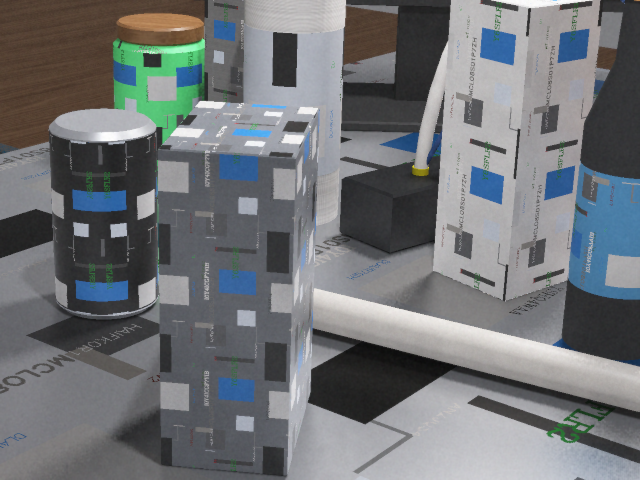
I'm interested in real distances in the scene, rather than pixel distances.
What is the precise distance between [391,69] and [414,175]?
0.576m

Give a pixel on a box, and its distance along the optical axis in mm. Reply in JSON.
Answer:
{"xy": [236, 284], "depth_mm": 607}

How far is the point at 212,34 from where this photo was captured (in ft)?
3.442

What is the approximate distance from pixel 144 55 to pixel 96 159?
0.320 metres

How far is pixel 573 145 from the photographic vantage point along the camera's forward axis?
86.1 centimetres

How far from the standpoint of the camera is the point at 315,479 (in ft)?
2.094

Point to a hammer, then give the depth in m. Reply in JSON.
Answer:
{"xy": [479, 349], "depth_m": 0.744}

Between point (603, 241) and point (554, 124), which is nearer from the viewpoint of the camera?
point (603, 241)

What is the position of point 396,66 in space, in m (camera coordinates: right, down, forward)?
(0.079, -0.180, 1.337)

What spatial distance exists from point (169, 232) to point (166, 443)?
11.2 cm

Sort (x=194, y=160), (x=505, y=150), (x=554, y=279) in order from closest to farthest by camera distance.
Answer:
(x=194, y=160) < (x=505, y=150) < (x=554, y=279)

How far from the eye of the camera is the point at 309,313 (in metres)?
0.691

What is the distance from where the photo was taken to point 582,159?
2.514 ft

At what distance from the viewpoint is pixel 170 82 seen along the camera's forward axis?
1084mm

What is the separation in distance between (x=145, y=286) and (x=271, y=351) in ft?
0.719

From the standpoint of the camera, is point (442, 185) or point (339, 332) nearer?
point (339, 332)

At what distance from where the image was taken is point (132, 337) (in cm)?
78.9

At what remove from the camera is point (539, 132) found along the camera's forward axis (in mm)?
834

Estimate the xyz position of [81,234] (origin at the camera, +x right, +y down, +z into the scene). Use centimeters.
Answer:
(-14.7, -0.3, 79.1)
